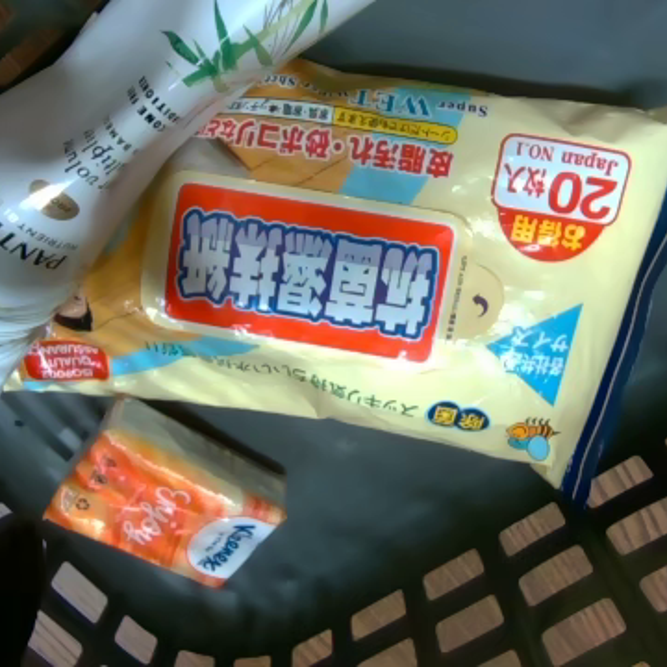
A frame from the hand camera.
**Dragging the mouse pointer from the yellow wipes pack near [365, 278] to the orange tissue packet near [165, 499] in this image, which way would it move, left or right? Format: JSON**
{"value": "left"}

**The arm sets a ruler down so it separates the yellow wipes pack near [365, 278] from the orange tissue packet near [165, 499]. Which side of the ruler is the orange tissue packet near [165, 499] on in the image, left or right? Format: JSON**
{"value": "left"}

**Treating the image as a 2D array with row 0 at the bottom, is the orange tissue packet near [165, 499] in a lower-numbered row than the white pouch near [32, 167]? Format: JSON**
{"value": "yes"}

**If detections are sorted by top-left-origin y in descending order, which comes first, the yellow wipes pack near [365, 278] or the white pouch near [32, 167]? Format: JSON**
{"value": "the yellow wipes pack"}

